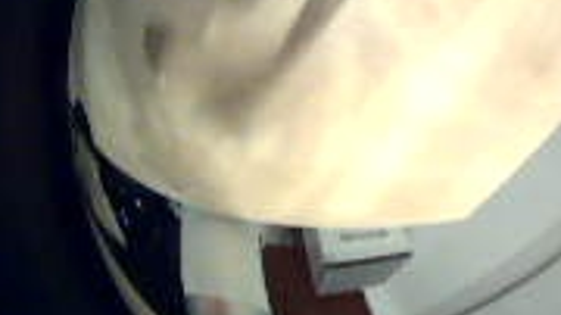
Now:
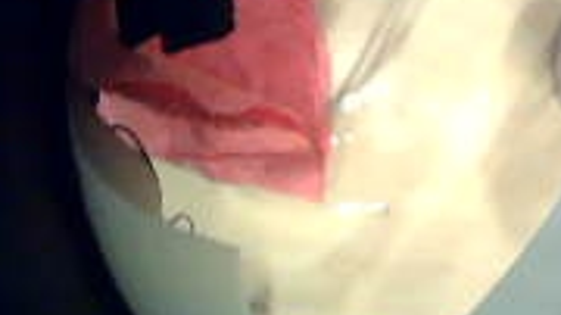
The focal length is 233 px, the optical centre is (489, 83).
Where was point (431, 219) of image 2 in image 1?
out of view
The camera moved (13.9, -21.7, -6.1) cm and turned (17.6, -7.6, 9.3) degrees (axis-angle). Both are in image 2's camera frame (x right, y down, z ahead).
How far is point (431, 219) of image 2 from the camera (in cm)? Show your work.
In image 1: out of view, so can't triangulate
Depth by eye ≈ 23.3 cm
